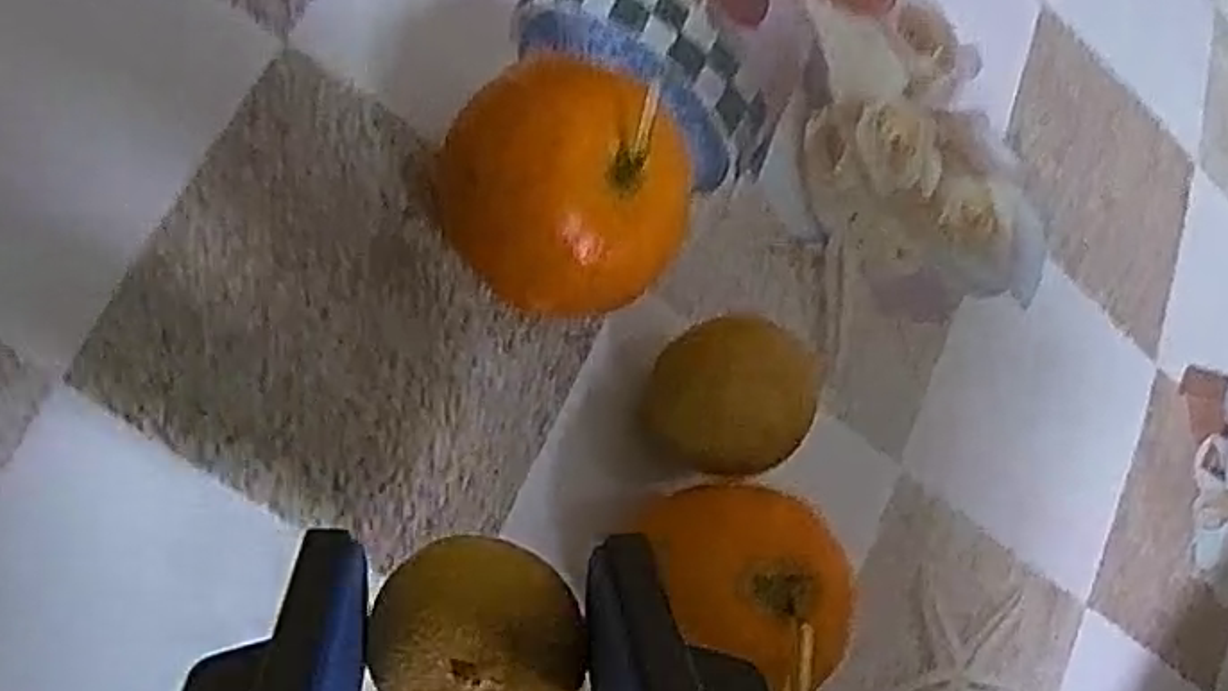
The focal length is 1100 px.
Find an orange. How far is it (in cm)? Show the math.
Position in the image: (557, 179)
Edge pixels: (475, 95), (657, 278)
Size in pixels = sqrt((657 - 475)^2 + (278 - 95)^2) = 258 px
Real size: about 3.6 cm
Depth = focal length * real size / size in pixels = 1100 * 3.6 / 258 = 15.3 cm
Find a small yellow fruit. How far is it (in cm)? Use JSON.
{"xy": [736, 389], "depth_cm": 15.9}
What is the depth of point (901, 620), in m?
0.18
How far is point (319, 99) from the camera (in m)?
0.17
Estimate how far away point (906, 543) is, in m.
0.19
